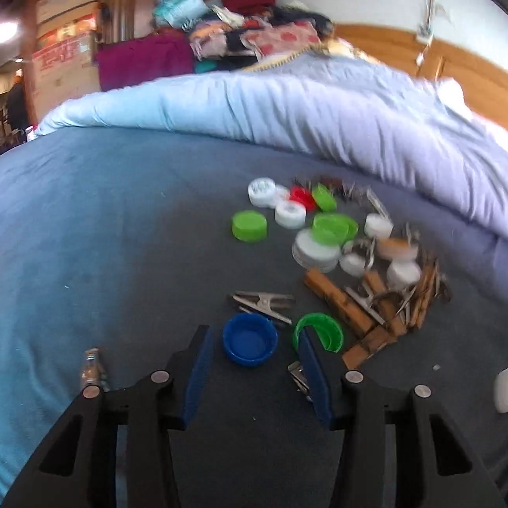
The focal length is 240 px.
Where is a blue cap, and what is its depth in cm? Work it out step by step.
Location: (250, 338)
Edges: (222, 338), (278, 342)
Size in pixels = √((278 - 222)² + (342 - 338)²) = 56 px
Actual size ≈ 3.1 cm
Depth = focal length × actual size / size in pixels = 240 × 3.1 / 56 = 13.3 cm
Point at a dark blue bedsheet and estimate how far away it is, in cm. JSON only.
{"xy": [98, 235], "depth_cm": 18.8}
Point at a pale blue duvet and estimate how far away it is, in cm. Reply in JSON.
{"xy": [332, 117], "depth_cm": 27.4}
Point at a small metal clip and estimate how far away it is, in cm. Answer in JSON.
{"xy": [92, 369], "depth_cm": 10.9}
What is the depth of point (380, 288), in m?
0.16
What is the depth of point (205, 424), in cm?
10.2
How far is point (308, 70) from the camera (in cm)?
65.9
